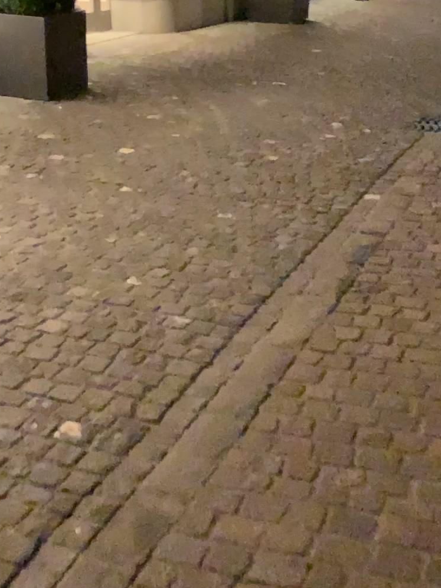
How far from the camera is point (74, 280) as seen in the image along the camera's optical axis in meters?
3.66

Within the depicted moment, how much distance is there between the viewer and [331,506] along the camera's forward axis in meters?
2.28

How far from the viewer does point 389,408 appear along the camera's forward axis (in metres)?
2.73

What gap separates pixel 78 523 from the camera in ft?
7.28

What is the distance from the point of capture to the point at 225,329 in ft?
10.8

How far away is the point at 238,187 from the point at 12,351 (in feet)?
7.02

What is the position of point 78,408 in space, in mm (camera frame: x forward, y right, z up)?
(2734, -412, -335)

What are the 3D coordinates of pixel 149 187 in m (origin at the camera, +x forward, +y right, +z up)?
(4.84, -0.36, 0.54)

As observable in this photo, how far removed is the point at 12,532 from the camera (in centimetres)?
218

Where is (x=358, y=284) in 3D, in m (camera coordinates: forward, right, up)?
(3.67, 0.53, 0.03)

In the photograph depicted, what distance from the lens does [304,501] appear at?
230 cm

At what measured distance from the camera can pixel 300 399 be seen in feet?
9.17

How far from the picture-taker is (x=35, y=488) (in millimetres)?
2351
